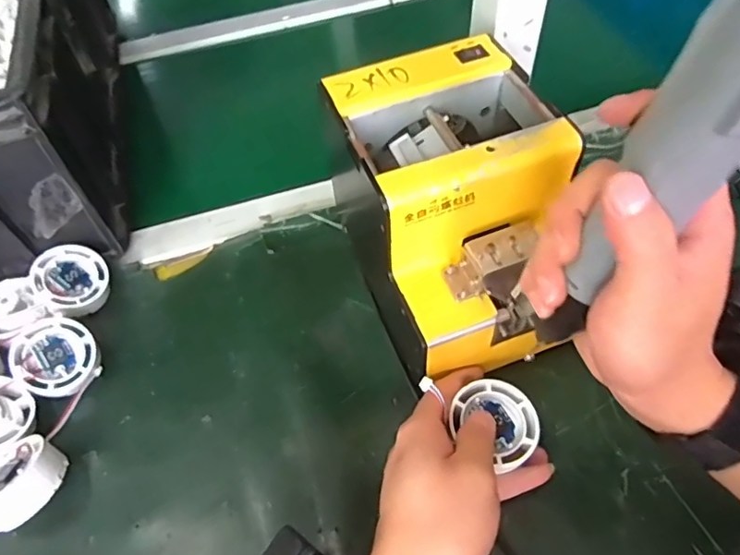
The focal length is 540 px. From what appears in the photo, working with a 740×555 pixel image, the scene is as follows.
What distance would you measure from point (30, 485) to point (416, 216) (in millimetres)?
285

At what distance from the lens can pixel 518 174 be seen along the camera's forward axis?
0.305m

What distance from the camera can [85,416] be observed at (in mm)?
393

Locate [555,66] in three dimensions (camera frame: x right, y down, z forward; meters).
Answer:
(0.349, -0.398, 1.012)

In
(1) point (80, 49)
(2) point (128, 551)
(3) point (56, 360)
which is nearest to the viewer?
(2) point (128, 551)

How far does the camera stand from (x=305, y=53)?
1.108 m

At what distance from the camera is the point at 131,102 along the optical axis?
26.96 inches

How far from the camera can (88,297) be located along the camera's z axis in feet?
1.400

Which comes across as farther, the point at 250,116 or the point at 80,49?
the point at 250,116

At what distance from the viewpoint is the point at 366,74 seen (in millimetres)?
354

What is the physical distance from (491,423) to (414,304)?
85 mm

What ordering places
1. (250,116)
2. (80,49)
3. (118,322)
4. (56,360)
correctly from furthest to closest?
(250,116) > (80,49) > (118,322) > (56,360)

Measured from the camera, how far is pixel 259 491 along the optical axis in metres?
0.347

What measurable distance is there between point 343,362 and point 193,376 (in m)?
0.115

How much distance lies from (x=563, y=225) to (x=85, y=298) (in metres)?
0.366

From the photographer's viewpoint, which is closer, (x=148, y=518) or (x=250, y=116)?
(x=148, y=518)

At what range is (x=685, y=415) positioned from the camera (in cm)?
24.0

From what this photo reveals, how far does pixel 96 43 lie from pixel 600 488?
2.187 feet

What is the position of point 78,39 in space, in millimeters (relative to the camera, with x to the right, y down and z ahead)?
(-303, -248, 557)

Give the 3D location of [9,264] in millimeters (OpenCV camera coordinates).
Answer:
(-300, -11, 444)

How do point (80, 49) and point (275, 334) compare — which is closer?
point (275, 334)

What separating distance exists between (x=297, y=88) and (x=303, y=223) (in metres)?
0.755

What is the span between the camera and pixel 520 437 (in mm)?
323
